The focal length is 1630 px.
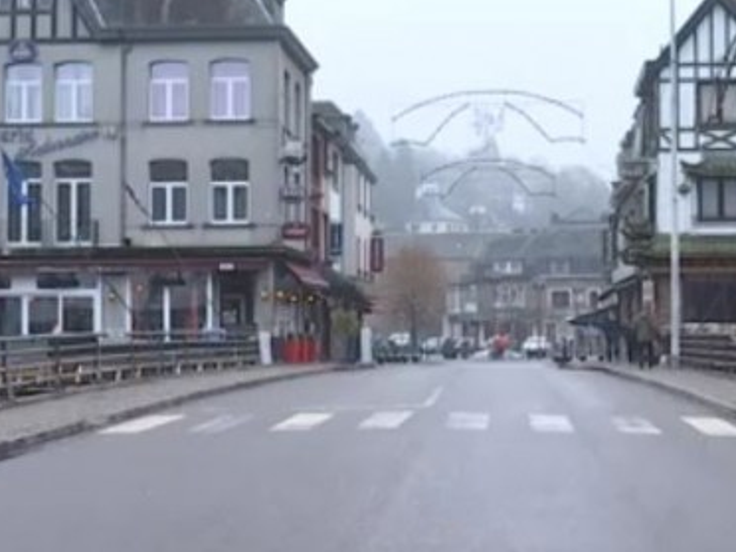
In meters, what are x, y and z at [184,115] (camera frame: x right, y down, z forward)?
(-5.54, -4.86, 48.99)

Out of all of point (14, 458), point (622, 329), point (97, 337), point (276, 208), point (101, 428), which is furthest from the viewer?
point (622, 329)

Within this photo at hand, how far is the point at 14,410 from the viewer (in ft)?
74.0

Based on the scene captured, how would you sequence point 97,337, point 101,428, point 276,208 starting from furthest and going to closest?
point 276,208, point 97,337, point 101,428

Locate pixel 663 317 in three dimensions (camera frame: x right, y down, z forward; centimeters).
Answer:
(953, 134, 5333)

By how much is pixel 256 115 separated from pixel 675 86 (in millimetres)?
12276

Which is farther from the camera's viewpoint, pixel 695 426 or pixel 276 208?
pixel 276 208

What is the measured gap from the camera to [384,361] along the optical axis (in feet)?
238

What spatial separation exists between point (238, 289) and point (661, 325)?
1323cm

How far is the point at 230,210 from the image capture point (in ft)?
160

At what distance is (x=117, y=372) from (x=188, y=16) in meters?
20.3

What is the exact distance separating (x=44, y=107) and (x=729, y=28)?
72.1 feet

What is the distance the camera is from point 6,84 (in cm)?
4936

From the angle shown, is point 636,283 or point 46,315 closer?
point 46,315

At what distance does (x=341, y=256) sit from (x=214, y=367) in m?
24.5

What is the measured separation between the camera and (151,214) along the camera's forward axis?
1920 inches

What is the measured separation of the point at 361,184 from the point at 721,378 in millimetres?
41898

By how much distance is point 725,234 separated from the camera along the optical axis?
53.8 metres

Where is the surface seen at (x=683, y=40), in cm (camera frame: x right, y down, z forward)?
(1026, -768, 5368)

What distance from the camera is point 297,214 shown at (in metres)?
51.1

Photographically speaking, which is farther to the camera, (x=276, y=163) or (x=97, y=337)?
(x=276, y=163)

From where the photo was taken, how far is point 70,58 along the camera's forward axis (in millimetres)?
49101

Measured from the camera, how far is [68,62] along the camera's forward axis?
161ft
